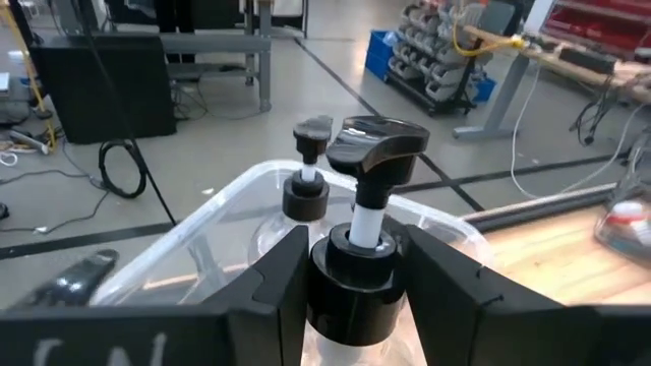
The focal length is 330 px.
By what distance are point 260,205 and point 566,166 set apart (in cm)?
294.6

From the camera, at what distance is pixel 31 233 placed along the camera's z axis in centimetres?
140.4

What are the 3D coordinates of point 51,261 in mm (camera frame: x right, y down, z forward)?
(-1109, 304, 1305)

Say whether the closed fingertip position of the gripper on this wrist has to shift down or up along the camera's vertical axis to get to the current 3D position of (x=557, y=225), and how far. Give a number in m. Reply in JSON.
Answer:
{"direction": "down", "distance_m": 0.041}

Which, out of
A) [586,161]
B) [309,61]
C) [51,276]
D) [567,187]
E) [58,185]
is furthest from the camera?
[309,61]

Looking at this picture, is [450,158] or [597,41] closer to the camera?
[450,158]

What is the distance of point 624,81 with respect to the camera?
62.90 inches

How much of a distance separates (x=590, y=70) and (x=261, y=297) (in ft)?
7.454

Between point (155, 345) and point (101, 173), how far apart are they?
1.949 m

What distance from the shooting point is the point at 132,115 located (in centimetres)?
200.4

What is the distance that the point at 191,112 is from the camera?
8.022 feet

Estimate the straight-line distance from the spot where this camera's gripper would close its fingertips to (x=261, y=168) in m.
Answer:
0.179

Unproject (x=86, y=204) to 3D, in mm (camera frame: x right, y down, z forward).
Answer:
(-1164, 91, 1574)

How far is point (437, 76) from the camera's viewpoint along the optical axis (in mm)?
2835

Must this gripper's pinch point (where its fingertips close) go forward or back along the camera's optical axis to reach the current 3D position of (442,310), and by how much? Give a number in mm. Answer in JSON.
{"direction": "back", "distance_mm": 35}

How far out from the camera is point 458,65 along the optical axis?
2.799 metres

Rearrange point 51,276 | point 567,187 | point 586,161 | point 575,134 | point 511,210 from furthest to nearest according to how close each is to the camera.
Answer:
point 575,134 > point 586,161 > point 567,187 > point 51,276 > point 511,210

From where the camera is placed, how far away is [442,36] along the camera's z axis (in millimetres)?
2674

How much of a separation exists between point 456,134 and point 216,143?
1.862 meters

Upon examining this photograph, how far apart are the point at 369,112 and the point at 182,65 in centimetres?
152.6

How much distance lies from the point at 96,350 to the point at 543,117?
4.034 m

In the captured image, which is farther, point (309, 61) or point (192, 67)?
point (309, 61)

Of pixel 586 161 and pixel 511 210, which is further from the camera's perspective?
pixel 586 161

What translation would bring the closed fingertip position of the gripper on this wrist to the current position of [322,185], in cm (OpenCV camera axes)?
(-1.4, -1.9, 11.0)

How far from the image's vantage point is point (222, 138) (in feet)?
7.298

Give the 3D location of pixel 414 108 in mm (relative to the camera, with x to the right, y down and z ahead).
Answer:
(803, -724, 3062)

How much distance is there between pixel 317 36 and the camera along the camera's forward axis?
4.794 m
